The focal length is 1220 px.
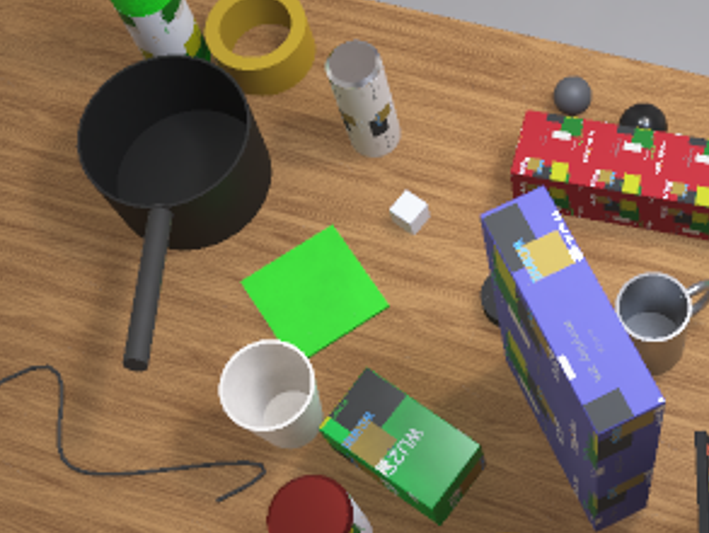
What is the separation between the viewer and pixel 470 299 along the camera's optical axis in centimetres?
119.6

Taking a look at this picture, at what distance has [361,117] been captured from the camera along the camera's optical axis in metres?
1.21

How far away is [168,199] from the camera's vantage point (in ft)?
4.26

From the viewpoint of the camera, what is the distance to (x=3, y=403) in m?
1.24

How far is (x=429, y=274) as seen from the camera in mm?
1215

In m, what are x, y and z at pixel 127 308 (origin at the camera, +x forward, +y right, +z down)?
(1.258, -0.226, 0.044)

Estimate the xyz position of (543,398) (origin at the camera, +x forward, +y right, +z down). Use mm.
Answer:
(1011, 158, 110)

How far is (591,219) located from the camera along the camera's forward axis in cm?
120.7

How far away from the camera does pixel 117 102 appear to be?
128.5 centimetres

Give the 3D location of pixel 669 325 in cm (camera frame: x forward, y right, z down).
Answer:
(114.3, 30.0, 5.5)

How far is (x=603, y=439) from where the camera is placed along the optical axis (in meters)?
0.82

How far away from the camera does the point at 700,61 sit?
6.449 feet
